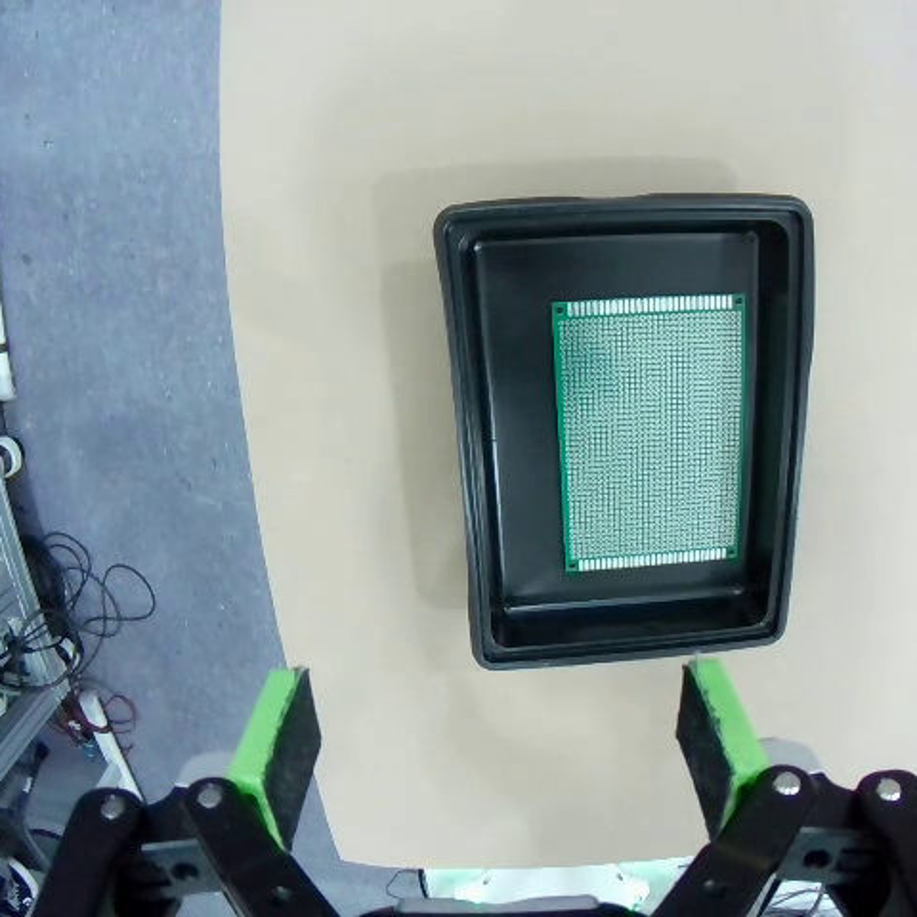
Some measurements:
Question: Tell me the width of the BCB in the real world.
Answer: I'd say 8.1 cm.

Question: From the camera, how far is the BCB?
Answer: Around 28.1 cm.

